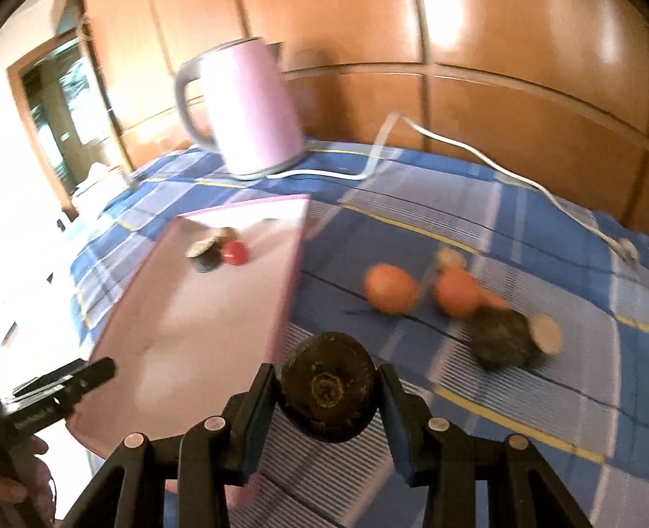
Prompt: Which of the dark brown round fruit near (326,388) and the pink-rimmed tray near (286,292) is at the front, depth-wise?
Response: the dark brown round fruit

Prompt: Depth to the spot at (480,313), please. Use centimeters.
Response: 17.8 cm

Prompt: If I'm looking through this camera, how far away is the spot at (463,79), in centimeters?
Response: 31.6 cm

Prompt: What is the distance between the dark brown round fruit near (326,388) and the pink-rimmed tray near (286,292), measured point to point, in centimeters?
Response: 11.7 cm

